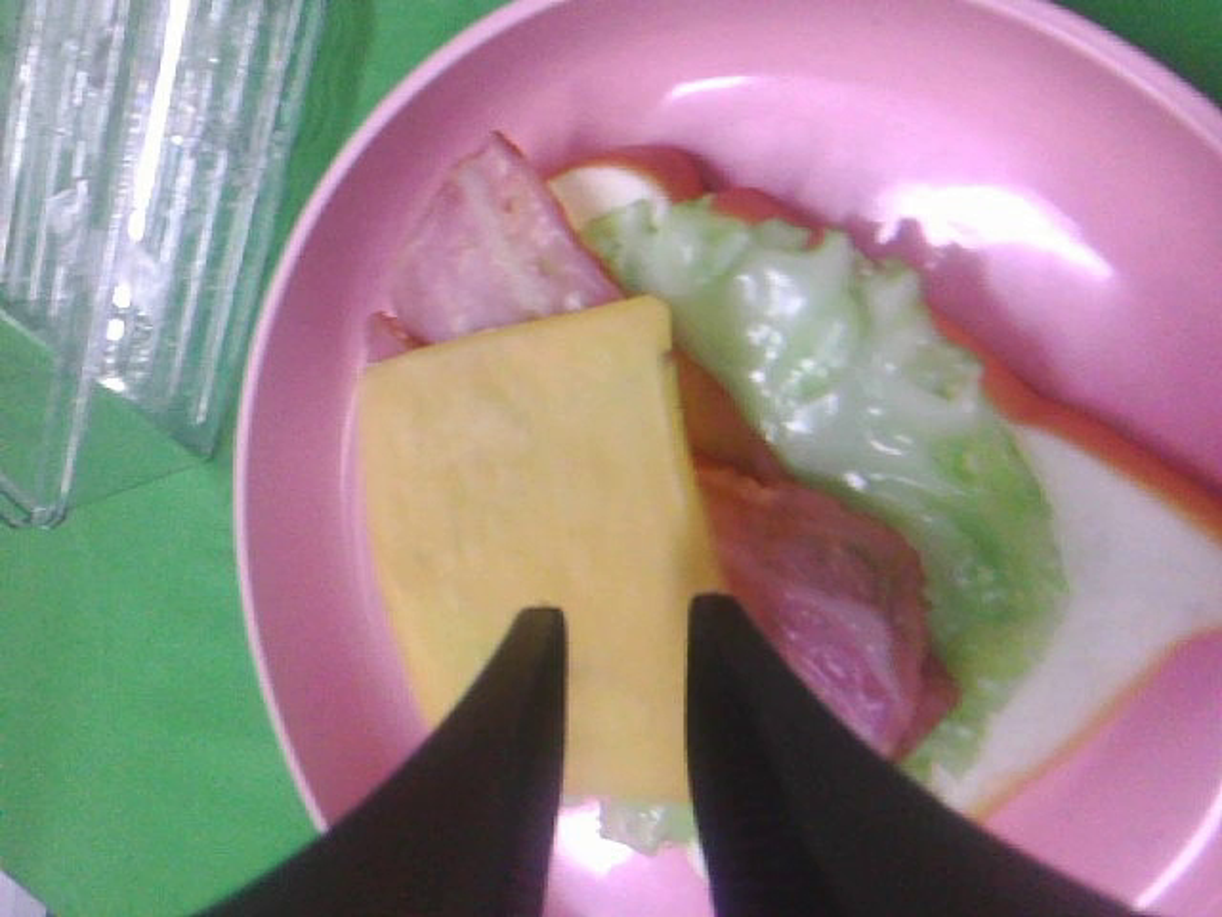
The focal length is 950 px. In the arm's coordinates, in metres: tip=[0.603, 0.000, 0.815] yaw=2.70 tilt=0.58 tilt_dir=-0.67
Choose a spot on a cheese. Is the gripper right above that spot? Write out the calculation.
Cheese: at (527, 463)
Spot straight below the gripper: (721, 586)
Gap right in the picture ~ -0.034 m
Gap up in the picture ~ 0.015 m
Picture right, in the arm's axes = (cos(yaw), sin(yaw)) = (cos(2.70), sin(2.70)) = (-0.904, 0.427)
Picture up, in the arm's axes = (-sin(yaw), cos(yaw)) = (-0.427, -0.904)
Move = gap right * picture right + gap up * picture up = -0.034 * (-0.904, 0.427) + 0.015 * (-0.427, -0.904) = (0.024, -0.028) m
New position = tip + move = (0.603, 0.000) + (0.024, -0.028) = (0.627, -0.028) m
Distance to move = sqrt(0.024**2 + (-0.028)**2) = 0.037 m
Lined up (within 0.02 m)? 0.037 >= 0.02, so no
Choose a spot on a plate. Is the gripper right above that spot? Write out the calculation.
Plate: at (995, 144)
Spot straight below the gripper: (721, 586)
Gap right in the picture ~ 0.027 m
Gap up in the picture ~ 0.066 m
Picture right, in the arm's axes = (cos(yaw), sin(yaw)) = (cos(2.70), sin(2.70)) = (-0.904, 0.427)
Picture up, in the arm's axes = (-sin(yaw), cos(yaw)) = (-0.427, -0.904)
Move = gap right * picture right + gap up * picture up = 0.027 * (-0.904, 0.427) + 0.066 * (-0.427, -0.904) = (-0.053, -0.048) m
New position = tip + move = (0.603, 0.000) + (-0.053, -0.048) = (0.550, -0.048) m
Distance to move = sqrt((-0.053)**2 + (-0.048)**2) = 0.072 m
Lined up (within 0.02 m)? 0.072 >= 0.02, so no
